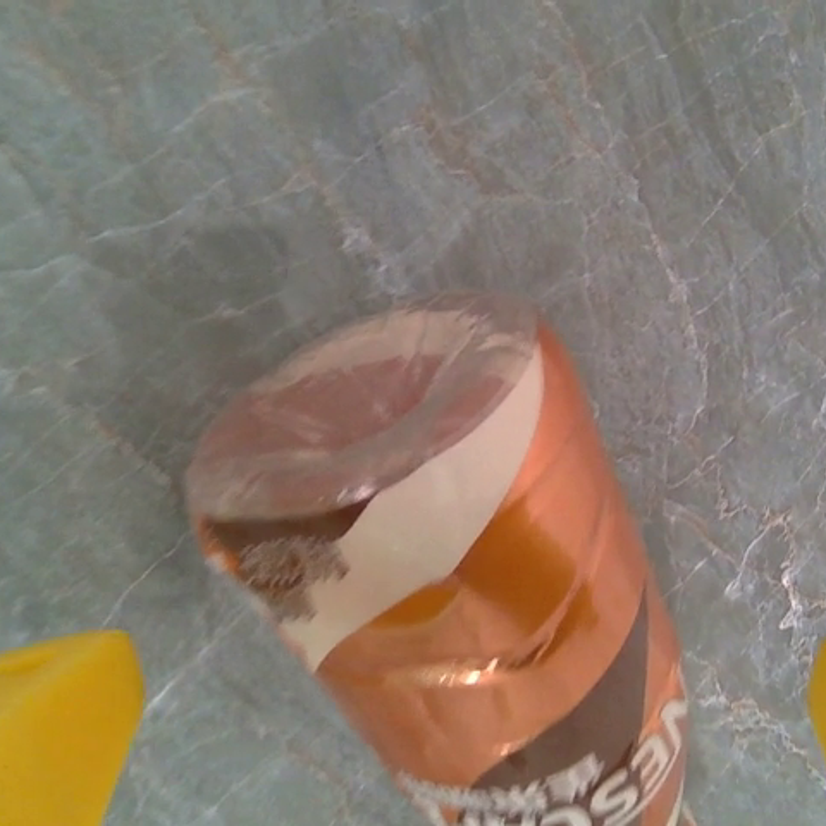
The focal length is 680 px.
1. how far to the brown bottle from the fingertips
Looks like 1.0 inches.
